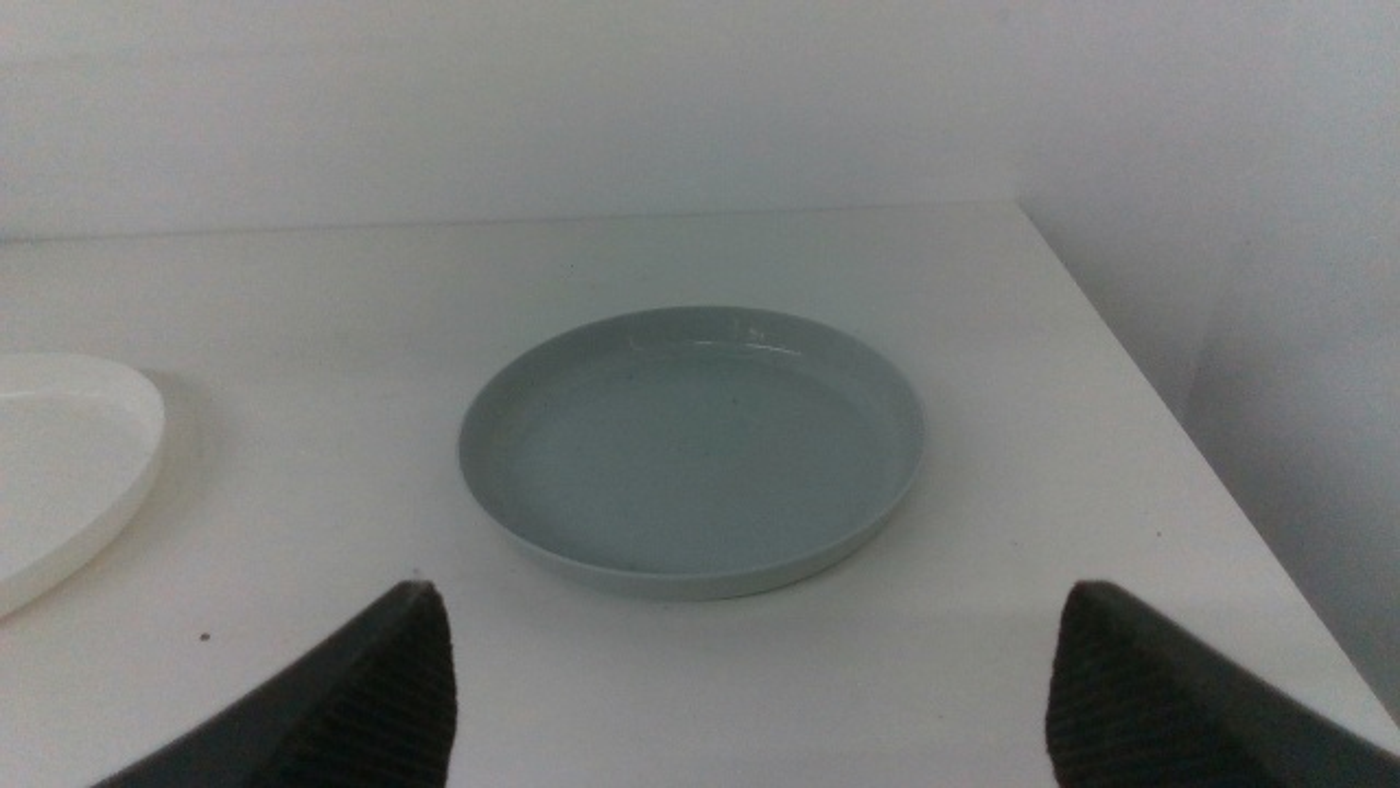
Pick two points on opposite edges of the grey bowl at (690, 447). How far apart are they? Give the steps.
True span ≈ 17.9 cm
Edges: (460, 453), (919, 453)
Apparent span = 919 − 460 = 459 px
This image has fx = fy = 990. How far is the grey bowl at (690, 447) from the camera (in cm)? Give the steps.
Depth = focal length × true span ÷ apparent span = 990 × 17.9 ÷ 459 = 38.6 cm
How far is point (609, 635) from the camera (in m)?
0.33
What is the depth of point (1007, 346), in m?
0.47
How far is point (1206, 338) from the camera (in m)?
0.67
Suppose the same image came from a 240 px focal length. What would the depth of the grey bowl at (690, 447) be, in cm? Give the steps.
Depth = focal length × true span ÷ apparent span = 240 × 17.9 ÷ 459 = 9.4 cm
